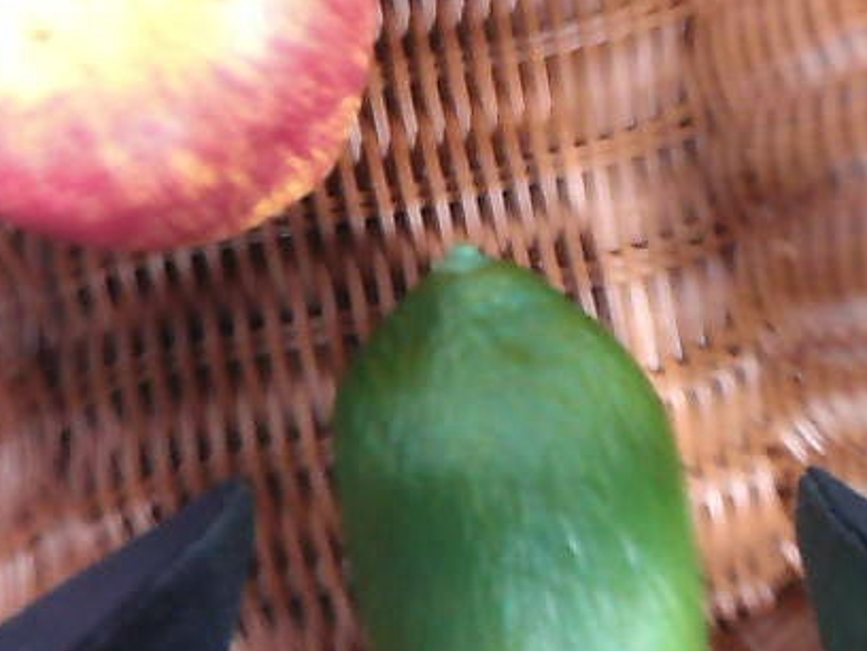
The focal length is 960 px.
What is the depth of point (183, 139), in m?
0.125
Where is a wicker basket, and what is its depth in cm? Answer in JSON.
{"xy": [727, 88], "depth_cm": 18.7}
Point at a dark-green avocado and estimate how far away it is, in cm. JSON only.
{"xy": [523, 556], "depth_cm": 13.3}
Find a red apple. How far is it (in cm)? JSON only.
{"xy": [109, 11], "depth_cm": 11.9}
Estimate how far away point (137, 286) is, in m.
0.183
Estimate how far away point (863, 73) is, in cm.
15.5
